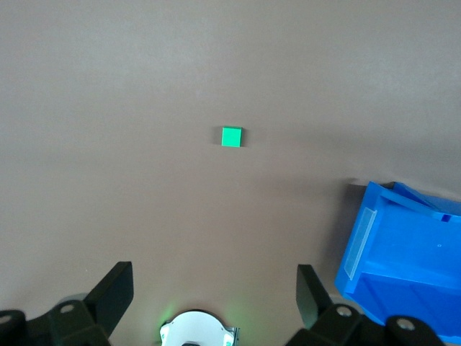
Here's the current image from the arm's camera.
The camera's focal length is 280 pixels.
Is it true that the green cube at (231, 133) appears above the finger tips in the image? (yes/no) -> Yes.
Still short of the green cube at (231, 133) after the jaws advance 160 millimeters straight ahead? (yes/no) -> Yes.
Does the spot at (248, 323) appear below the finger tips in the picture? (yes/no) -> Yes.
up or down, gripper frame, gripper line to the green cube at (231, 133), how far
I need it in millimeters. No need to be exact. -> up: 110
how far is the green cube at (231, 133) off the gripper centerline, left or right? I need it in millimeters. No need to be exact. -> right: 7
